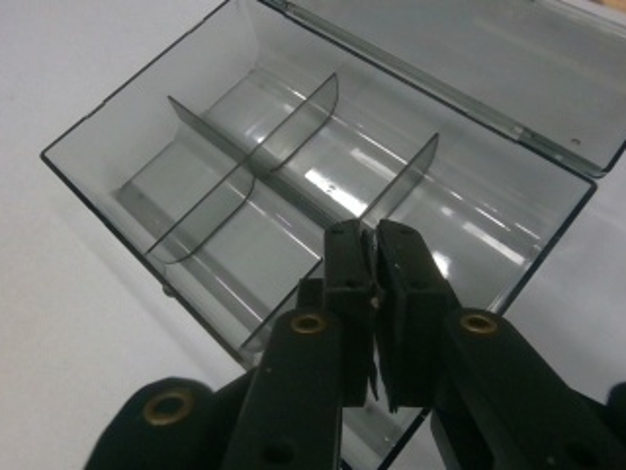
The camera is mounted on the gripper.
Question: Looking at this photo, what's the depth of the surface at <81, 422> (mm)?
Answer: Its depth is about 180 mm.

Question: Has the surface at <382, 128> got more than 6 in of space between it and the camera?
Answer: Yes

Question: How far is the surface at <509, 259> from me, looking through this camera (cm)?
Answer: I'd say 17.8 cm.

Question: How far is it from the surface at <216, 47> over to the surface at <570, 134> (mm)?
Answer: That's roughly 178 mm.

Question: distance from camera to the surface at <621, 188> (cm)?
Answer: It's roughly 18.5 cm from the lens.

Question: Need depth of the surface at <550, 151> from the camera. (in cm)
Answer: Approximately 14.8 cm.

